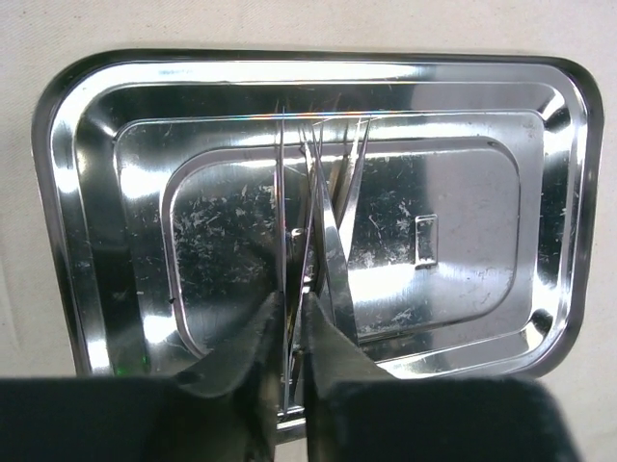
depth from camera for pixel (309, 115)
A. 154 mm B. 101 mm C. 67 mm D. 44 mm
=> A
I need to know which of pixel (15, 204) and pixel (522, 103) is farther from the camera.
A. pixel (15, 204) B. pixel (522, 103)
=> B
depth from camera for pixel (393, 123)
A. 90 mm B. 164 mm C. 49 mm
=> B
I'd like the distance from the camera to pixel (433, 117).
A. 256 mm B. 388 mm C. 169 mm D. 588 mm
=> C
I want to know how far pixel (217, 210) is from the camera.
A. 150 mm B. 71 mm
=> A
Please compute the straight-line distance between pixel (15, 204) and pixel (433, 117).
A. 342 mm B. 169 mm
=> B
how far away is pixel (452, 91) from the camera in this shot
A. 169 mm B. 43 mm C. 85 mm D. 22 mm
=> A
